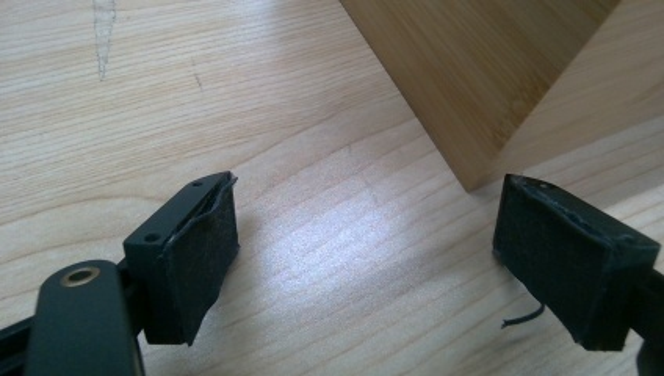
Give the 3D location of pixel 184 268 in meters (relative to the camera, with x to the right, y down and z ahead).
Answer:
(-0.028, 0.015, 0.065)

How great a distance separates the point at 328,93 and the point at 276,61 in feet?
0.09

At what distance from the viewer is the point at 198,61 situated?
13.6cm

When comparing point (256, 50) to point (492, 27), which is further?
point (256, 50)

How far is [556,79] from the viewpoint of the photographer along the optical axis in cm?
6.5

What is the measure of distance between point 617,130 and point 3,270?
0.660ft

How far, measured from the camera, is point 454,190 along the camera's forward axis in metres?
0.11

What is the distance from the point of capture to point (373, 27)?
5.13 inches

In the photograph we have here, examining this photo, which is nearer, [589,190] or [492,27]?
[492,27]

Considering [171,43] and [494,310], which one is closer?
[494,310]

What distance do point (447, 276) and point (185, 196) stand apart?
0.07 metres

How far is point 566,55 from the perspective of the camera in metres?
0.06

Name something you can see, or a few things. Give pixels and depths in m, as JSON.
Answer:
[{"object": "tabletop", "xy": [351, 259], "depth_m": 0.100}]

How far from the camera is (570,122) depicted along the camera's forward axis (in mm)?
90

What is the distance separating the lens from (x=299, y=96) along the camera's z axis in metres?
0.13

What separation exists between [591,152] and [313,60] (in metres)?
0.11

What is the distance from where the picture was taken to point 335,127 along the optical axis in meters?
0.12

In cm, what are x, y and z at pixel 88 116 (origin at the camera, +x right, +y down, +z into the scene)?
(-9.0, -2.6, 12.4)
